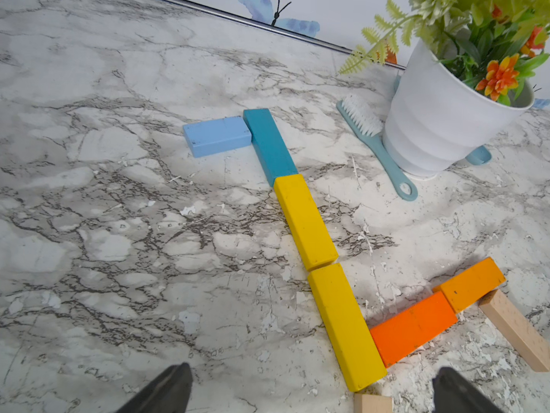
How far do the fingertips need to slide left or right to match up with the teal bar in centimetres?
About 4.0 centimeters left.

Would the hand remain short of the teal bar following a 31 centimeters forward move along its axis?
Nope.

